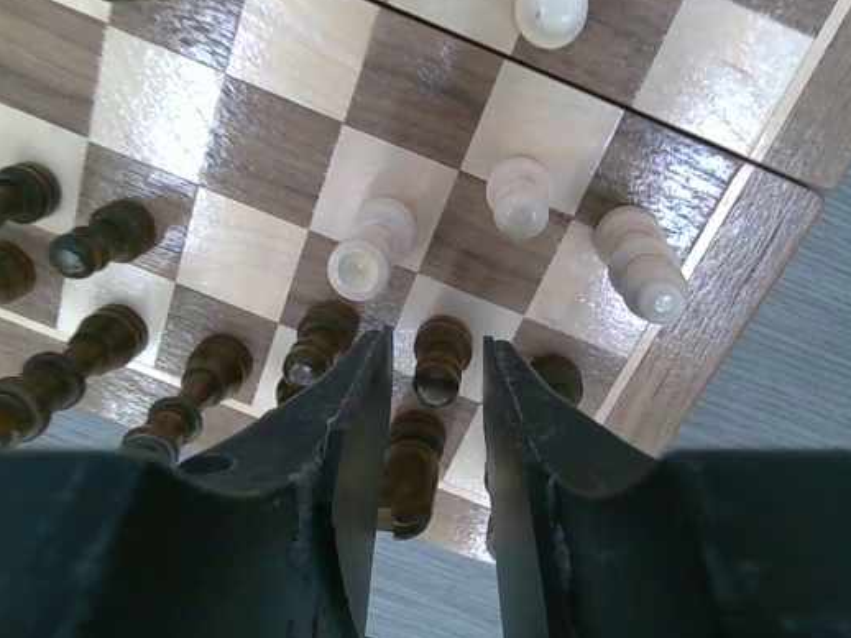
[INFO] the dark pawn near (x=22, y=194) horizontal side vs hand: left
[INFO] the dark brown rook near (x=13, y=408) lateral position vs fingertips: 9.2 cm to the left
[INFO] gripper advance to level with the dark pawn near (x=22, y=194): 3.6 cm
